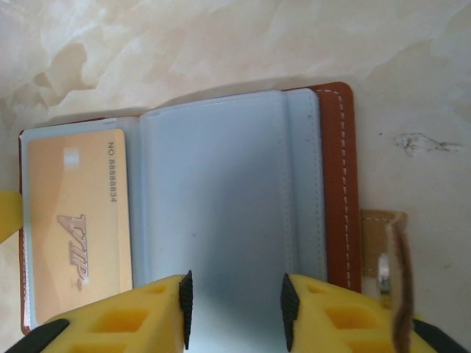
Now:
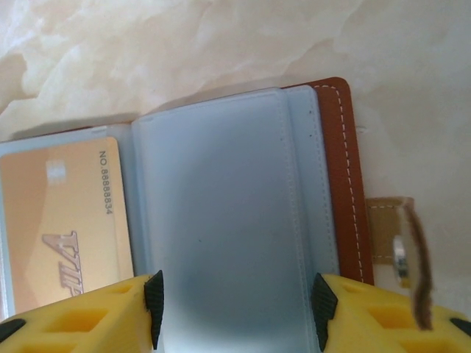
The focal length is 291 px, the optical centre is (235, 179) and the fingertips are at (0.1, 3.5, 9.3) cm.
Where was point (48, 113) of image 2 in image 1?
[105, 105]
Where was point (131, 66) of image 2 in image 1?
[193, 61]
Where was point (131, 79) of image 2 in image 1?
[192, 75]
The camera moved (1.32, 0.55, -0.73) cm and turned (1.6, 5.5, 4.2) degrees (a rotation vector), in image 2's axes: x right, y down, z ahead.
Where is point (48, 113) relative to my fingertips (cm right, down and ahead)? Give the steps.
Match in image 1: (105, 105)
Lens distortion: small, but there's too little parallax to triangulate reliably
Depth by eye ≈ 13.6 cm
Right of the camera ≈ -8.9 cm
Down from the camera ≈ -3.1 cm
Offset = (right, down, depth) − fingertips = (-8.9, -3.1, 13.6) − (0.1, 3.5, 9.3) = (-9.0, -6.6, 4.3) cm
Would closing now pinch that exact spot? no
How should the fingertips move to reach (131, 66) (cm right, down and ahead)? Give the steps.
Match in image 1: (193, 61)
Lens distortion: small
Without the rotation = (193, 61) rotated by (-1.6, -5.5, -4.2) degrees = (156, 73)
Shift in x = 156 − 131 = 25 px
Pixels from centre = 156 − 235 = -79 px
Depth = (focal length × move right − pixels from centre × move ahead) ÷ shift = (291 × 1.32 − (-79) × (-0.73)) ÷ 25 = (384.12 − 57.67) ÷ 25 = 326.45 ÷ 25 = 13.1 cm
Right of the camera = (x − centre x) × depth ÷ focal length = (131 − 235) × 13.1 ÷ 291 = -4.7 cm
Down from the camera = (y − centre y) × depth ÷ focal length = (66 − 179) × 13.1 ÷ 291 = -5.1 cm
Offset = (right, down, depth) − fingertips = (-4.7, -5.1, 13.1) − (0.1, 3.5, 9.3) = (-4.8, -8.6, 3.8) cm
Would closing now pinch that exact spot? no
